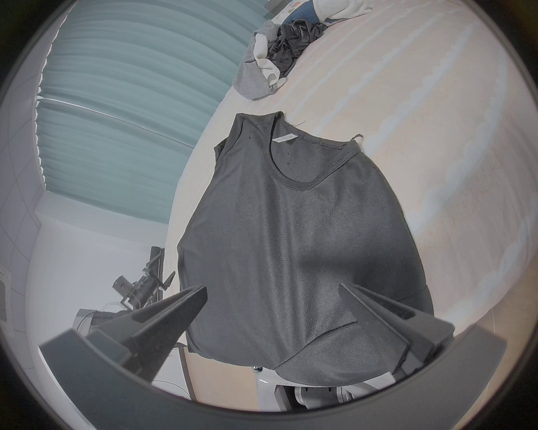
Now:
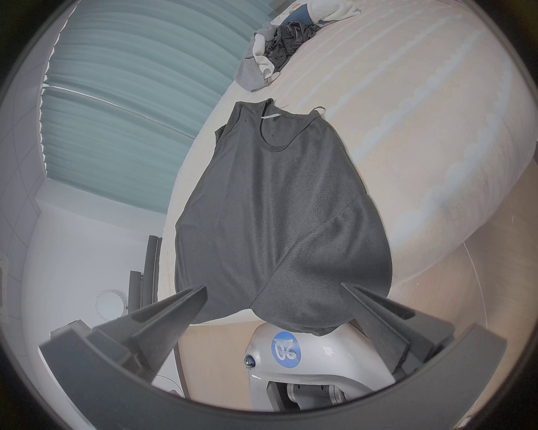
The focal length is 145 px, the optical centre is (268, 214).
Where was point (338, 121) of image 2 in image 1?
[385, 160]
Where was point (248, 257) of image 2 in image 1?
[268, 319]
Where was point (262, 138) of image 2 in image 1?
[274, 165]
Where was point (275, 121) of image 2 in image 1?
[290, 144]
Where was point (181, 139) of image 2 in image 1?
[179, 149]
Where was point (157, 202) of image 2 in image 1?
[158, 212]
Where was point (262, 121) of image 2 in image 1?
[272, 142]
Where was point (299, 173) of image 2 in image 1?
[333, 230]
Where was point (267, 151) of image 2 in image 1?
[282, 185]
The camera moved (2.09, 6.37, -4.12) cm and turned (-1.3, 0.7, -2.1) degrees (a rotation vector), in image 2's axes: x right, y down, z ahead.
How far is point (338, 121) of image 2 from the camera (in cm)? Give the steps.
In image 1: (385, 160)
Lens distortion: too large to triangulate
Depth ≈ 14.5 cm
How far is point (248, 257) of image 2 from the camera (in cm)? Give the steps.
In image 1: (268, 319)
Lens distortion: too large to triangulate
Depth ≈ 19.8 cm
